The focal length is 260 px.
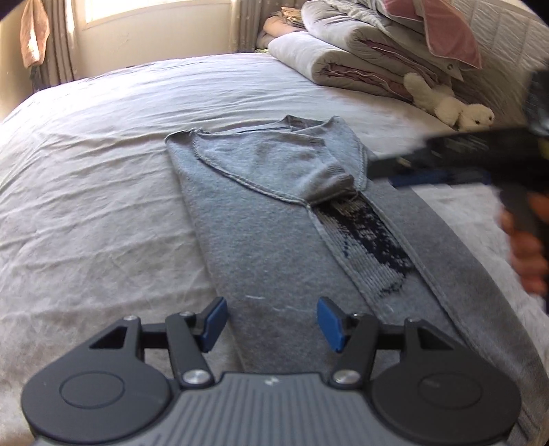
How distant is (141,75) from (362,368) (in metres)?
1.15

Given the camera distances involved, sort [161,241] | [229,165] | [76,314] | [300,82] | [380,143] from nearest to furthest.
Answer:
[76,314]
[161,241]
[229,165]
[380,143]
[300,82]

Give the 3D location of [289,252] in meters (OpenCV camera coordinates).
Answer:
(0.015, 0.009, 0.206)

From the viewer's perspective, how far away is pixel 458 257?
0.696 feet

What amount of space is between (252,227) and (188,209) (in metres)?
0.07

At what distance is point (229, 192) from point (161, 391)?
22.2cm

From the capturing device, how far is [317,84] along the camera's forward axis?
665 mm

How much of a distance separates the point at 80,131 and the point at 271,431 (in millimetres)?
607

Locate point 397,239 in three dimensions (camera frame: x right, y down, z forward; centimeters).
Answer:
(12.5, -0.2, 23.2)

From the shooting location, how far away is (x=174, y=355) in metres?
0.07

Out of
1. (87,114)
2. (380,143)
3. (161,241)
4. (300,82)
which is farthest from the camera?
(300,82)

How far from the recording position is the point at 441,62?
21.40 inches

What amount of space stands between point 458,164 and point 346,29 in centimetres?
72.9

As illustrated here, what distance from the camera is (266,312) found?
16.8 centimetres

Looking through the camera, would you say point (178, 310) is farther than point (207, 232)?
No

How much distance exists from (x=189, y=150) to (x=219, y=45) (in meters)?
2.24

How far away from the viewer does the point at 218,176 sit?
0.901 ft

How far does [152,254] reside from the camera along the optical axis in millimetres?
207

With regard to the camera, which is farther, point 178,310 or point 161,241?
point 161,241

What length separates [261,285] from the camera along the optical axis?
18.1cm

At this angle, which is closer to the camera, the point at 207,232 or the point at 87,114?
the point at 207,232

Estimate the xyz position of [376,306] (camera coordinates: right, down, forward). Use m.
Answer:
(0.080, 0.050, 0.180)

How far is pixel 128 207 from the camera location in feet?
0.81
